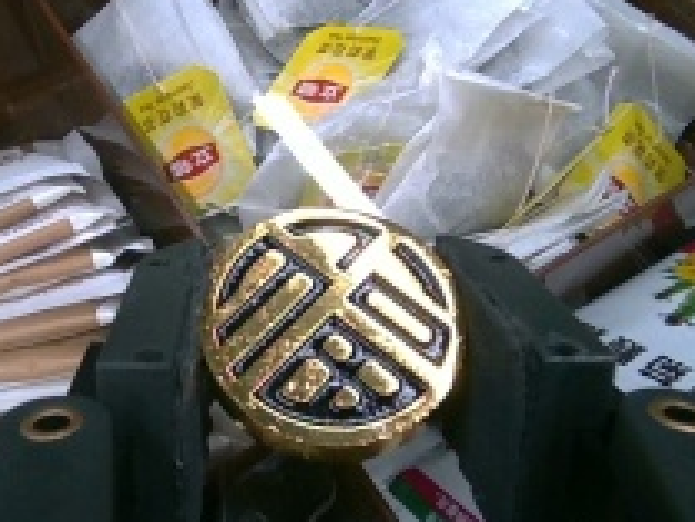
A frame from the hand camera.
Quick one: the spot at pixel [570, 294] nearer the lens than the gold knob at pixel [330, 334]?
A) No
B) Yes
A
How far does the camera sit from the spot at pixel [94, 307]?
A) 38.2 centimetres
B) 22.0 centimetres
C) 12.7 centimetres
C
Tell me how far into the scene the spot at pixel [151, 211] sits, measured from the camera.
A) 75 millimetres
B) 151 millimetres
B
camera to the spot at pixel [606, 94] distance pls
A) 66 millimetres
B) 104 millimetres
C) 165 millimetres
C
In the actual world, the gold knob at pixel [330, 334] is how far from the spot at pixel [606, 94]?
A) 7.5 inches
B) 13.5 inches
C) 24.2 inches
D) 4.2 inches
D
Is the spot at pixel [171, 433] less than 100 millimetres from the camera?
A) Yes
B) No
A
